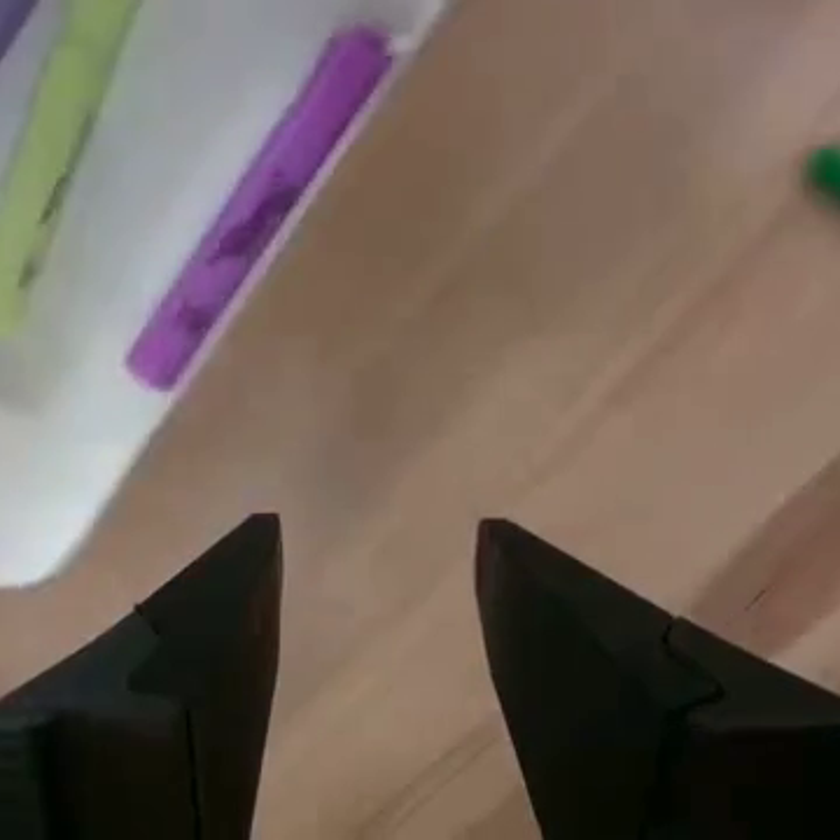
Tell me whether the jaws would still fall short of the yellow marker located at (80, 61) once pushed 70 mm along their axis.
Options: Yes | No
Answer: Yes
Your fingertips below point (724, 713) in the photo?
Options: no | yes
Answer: no
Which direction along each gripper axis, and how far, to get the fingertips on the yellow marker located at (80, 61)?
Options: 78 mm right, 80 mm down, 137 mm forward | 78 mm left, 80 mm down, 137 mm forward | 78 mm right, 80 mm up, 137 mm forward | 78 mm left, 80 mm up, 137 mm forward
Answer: 78 mm left, 80 mm up, 137 mm forward
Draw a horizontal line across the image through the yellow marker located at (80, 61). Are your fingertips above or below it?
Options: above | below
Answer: below
